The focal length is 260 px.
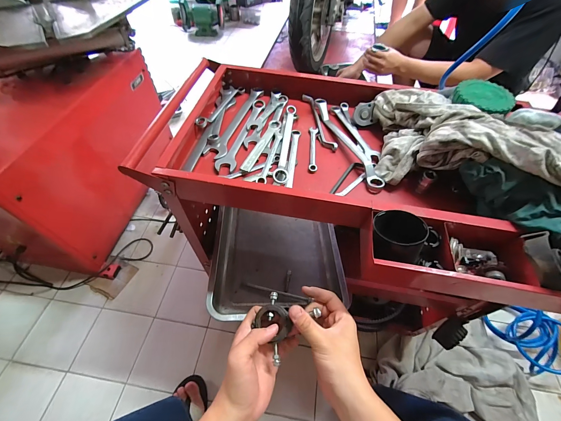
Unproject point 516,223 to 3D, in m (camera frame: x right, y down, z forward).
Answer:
(0.317, 0.018, 0.343)

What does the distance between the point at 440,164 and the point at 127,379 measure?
1.023 m

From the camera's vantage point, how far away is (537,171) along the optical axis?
32.1cm

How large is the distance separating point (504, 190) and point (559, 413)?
37.09 inches

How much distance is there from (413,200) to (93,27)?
35.91 inches

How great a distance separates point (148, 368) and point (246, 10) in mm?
2435

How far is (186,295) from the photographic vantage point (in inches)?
37.43

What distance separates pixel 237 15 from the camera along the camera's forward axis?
2.129 meters

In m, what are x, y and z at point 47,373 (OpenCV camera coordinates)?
(-0.714, 0.499, 0.784)

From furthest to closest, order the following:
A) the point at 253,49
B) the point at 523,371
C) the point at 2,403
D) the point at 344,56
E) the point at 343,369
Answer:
the point at 253,49, the point at 344,56, the point at 523,371, the point at 2,403, the point at 343,369

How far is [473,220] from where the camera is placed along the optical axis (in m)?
0.352

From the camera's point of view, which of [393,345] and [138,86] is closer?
[393,345]

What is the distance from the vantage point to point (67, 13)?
28.75 inches

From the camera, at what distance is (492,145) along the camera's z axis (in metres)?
0.347

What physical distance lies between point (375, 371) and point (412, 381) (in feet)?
0.364

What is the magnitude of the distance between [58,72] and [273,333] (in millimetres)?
1090

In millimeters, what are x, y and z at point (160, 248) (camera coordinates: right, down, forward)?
(-499, 158, 1059)

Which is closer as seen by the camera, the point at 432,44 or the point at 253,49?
the point at 432,44

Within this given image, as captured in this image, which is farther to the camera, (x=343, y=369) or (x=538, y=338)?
(x=538, y=338)

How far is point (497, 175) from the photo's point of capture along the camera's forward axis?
0.354 meters

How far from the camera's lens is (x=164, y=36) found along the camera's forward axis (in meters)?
2.047

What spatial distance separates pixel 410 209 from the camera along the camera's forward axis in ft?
1.189

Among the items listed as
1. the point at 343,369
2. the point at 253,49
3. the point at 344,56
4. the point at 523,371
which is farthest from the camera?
the point at 253,49
